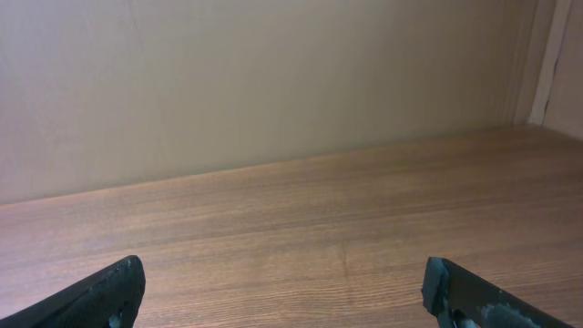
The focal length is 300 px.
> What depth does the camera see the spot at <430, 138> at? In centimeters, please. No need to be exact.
It's about 65 cm away.
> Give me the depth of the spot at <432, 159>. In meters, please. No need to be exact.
Somewhere near 0.54 m.
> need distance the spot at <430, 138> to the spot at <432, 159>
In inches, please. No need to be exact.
About 5 in.
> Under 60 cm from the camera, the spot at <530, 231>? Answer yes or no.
yes
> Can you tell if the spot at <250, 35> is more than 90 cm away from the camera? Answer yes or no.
no
